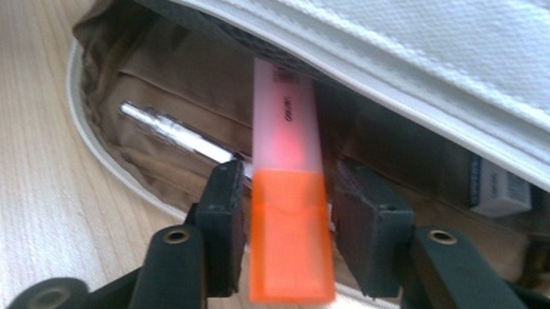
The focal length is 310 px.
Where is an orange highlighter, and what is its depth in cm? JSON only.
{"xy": [292, 271], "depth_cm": 7.4}
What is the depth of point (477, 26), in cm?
6.1
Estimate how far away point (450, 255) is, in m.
0.061
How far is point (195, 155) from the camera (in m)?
0.130
